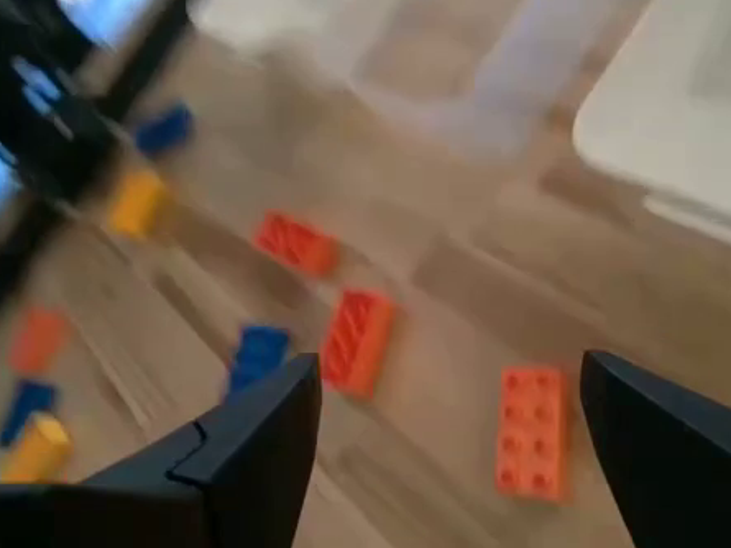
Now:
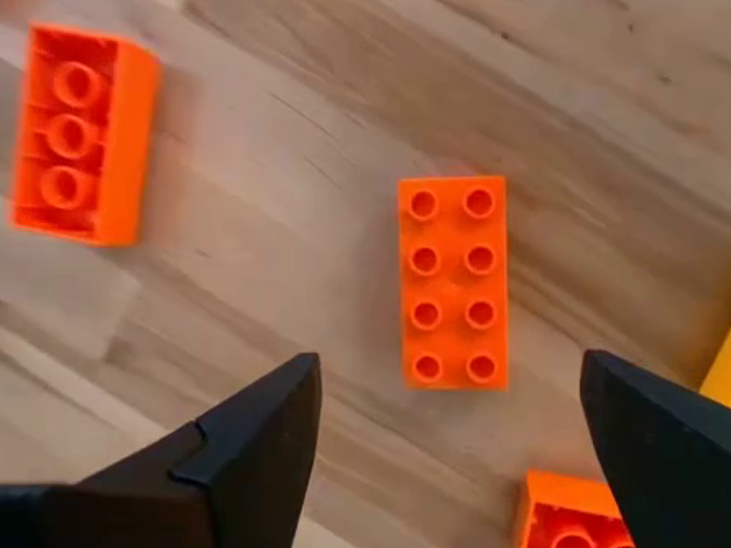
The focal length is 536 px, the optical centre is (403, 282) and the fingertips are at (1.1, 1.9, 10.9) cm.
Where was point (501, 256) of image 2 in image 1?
[554, 414]
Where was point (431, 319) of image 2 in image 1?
[511, 448]
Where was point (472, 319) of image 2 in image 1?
[534, 450]
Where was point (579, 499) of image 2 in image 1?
out of view
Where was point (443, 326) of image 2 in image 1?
[517, 453]
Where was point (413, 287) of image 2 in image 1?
[503, 429]
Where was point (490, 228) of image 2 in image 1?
[548, 398]
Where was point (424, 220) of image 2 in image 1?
[511, 390]
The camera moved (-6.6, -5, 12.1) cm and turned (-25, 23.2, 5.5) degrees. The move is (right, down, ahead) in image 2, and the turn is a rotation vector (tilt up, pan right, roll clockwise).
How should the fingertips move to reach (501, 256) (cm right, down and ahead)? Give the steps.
Match in image 1: (554, 414)
Lens distortion: small
With the camera's turn undone = (554, 414) rotated by (25, -23.2, -5.5) degrees = (330, 169)
Parallax in x = 330 - 501 = -171 px
Pixels from centre = 330 - 403 = -73 px
Depth = (focal length * move right - pixels from centre * move ahead) / parallax = (536 * (-6.6) - (-73) * 12.1) / (-171) = (-3537.6 - (-883.3)) / (-171) = -2654.3 / (-171) = 15.5 cm
Right of the camera = (x - centre x) * depth / focal length = (501 - 403) * 15.5 / 536 = 2.8 cm
Down from the camera = (y - centre y) * depth / focal length = (256 - 282) * 15.5 / 536 = -0.8 cm
Offset = (right, down, depth) - fingertips = (2.8, -0.8, 15.5) - (1.1, 1.9, 10.9) = (1.7, -2.7, 4.6) cm
Between the fingers? no
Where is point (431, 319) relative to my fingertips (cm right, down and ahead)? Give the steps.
Match in image 1: (511, 448)
Lens distortion: small
With the camera's turn undone = (511, 448) rotated by (25, -23.2, -5.5) degrees = (291, 206)
Parallax in x = 291 - 431 = -140 px
Pixels from centre = 291 - 403 = -112 px
Depth = (focal length * move right - pixels from centre * move ahead) / parallax = (536 * (-6.6) - (-112) * 12.1) / (-140) = (-3537.6 - (-1355.2)) / (-140) = -2182.4 / (-140) = 15.6 cm
Right of the camera = (x - centre x) * depth / focal length = (431 - 403) * 15.6 / 536 = 0.8 cm
Down from the camera = (y - centre y) * depth / focal length = (319 - 282) * 15.6 / 536 = 1.1 cm
Offset = (right, down, depth) - fingertips = (0.8, 1.1, 15.6) - (1.1, 1.9, 10.9) = (-0.3, -0.8, 4.7) cm
Between the fingers? no
